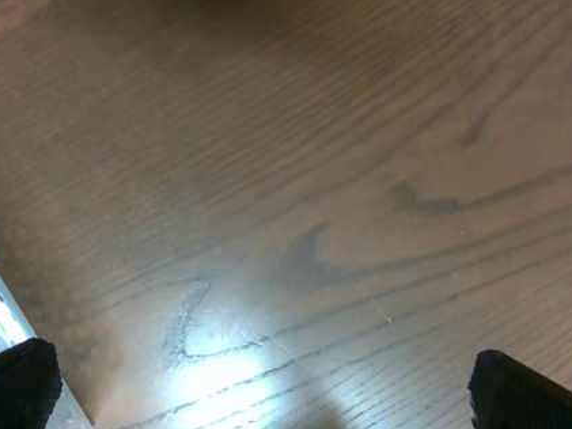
Input: Which sits further from the lens, the point at (69, 54) or the point at (538, 378)? Answer in JSON.
Output: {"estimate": "point at (69, 54)"}
Input: Along the viewing direction, how far away is the point at (300, 201)? (in meters) A rough figure will do. Answer in JSON.
Output: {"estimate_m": 0.27}
Input: i need the depth for the point at (60, 56)
(in meters) A rough figure will do. Answer in JSON.
Output: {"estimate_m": 0.24}
Input: What's the distance to the point at (444, 160) from the camera position? (in meters) A rough figure will do. Answer in JSON.
Output: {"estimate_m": 0.27}
Input: Where along the depth axis is the point at (99, 315), counting from the camera? (in meters) A rough figure will do. Answer in JSON.
Output: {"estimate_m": 0.27}
Input: What depth does the camera see the point at (511, 135) at? (in meters) A rough figure will do. Answer in JSON.
Output: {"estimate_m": 0.27}
Input: What is the Euclidean distance between the point at (99, 315) and the point at (538, 378)? (in meters) A rough figure will do. Answer in JSON.
Output: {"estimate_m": 0.25}
